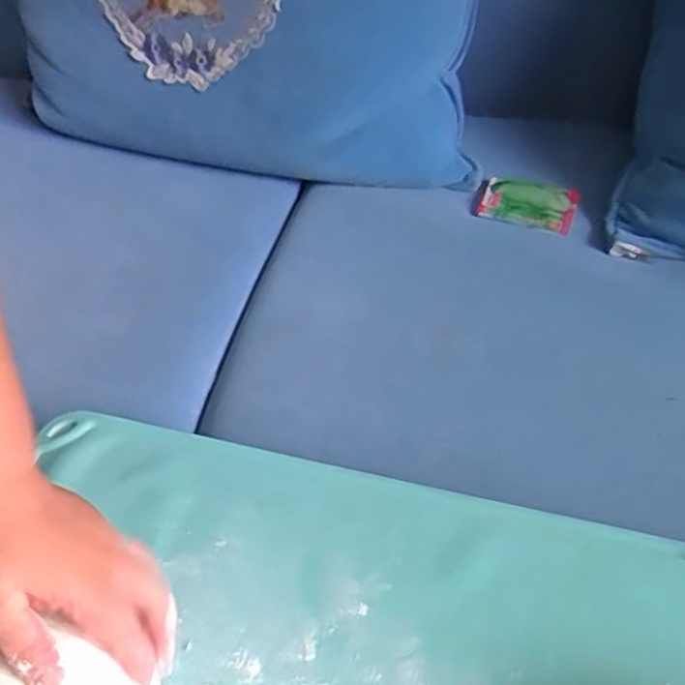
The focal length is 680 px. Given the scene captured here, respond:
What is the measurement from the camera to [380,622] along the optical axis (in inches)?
16.55

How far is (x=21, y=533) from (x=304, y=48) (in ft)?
2.102

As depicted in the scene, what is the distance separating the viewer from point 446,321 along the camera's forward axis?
25.36 inches

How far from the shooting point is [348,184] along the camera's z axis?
0.843 meters

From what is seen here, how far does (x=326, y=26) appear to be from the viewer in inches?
30.99

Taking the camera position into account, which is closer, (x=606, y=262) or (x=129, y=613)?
(x=129, y=613)

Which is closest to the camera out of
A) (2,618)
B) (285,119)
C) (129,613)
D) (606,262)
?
(2,618)

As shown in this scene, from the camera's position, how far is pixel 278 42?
0.776 meters

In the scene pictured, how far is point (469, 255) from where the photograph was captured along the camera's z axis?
0.711m

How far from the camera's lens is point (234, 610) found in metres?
0.425

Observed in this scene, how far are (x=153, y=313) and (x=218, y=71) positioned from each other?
0.302 metres

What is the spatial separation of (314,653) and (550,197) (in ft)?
1.967

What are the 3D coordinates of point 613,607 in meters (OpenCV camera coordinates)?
(0.170, 0.166, 0.426)

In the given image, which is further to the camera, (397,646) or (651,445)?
(651,445)

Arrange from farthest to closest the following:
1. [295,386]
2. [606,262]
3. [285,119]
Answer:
1. [285,119]
2. [606,262]
3. [295,386]

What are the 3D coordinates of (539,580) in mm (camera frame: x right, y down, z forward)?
(127, 154, 438)

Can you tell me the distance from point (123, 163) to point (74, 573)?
0.668 meters

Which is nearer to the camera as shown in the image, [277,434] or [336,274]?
[277,434]

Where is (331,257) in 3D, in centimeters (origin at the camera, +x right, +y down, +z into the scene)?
(-1.2, -9.4, 75.4)

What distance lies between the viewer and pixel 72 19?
860 millimetres

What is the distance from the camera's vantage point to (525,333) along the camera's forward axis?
63.0 centimetres

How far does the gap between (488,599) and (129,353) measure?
0.407 meters

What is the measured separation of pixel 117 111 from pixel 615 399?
689 mm
